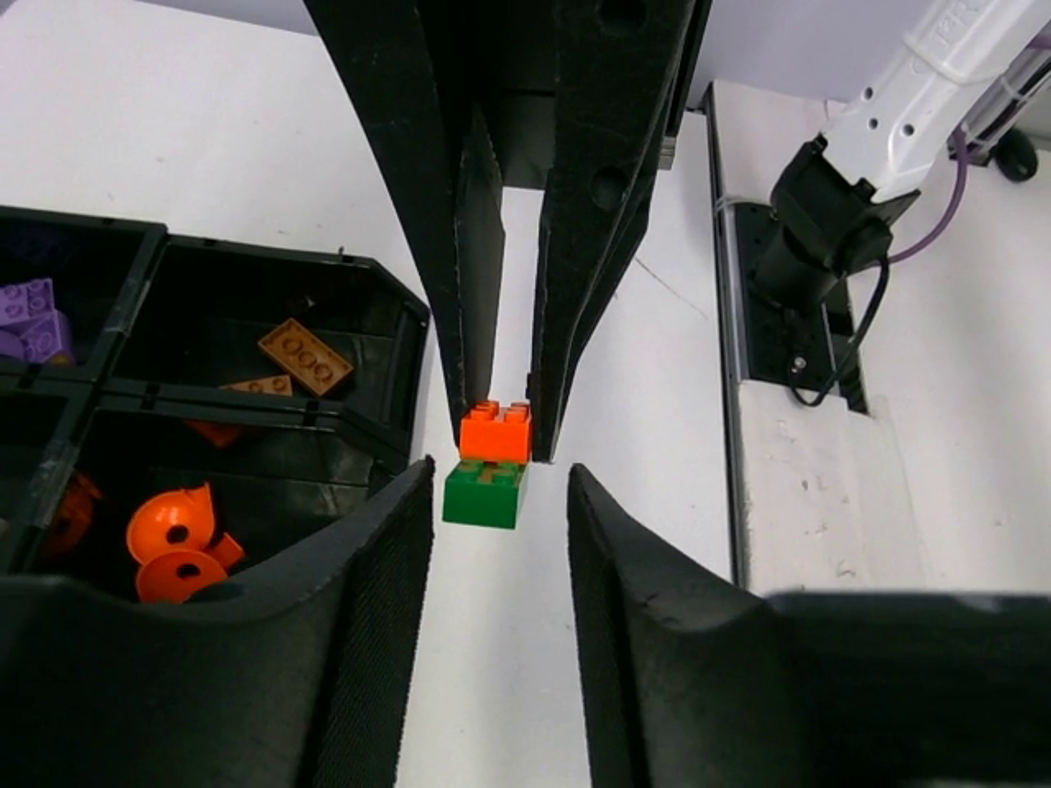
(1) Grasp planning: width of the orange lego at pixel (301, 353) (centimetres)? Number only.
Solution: 3.1
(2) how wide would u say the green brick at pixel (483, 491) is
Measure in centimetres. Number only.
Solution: 1.6
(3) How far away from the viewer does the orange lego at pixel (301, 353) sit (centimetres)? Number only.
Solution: 45.9
